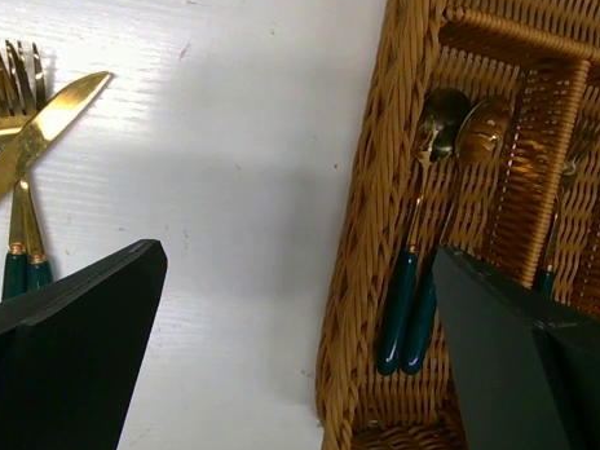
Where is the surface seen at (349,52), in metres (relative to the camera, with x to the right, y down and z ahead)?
(0.029, -0.101, 0.291)

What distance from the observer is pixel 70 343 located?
0.328ft

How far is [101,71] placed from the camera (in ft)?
0.856

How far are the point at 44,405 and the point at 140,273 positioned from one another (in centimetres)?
4.9

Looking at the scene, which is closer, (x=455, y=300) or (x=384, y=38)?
(x=455, y=300)

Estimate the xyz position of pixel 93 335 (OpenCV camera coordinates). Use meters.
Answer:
(-0.044, 0.023, 0.110)

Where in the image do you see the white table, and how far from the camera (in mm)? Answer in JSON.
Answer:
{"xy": [225, 12], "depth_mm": 271}

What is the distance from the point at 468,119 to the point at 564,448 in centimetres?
24.7

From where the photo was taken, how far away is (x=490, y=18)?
24.1 cm

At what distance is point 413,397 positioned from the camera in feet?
1.157

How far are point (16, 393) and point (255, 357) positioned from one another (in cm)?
24.8

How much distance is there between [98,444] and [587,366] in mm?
99

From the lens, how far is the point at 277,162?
297mm

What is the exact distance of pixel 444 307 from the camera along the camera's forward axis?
14.1cm

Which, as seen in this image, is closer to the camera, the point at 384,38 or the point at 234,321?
the point at 384,38

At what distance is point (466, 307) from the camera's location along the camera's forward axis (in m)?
0.120

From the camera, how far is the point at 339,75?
0.293 meters

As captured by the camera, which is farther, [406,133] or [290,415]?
[290,415]
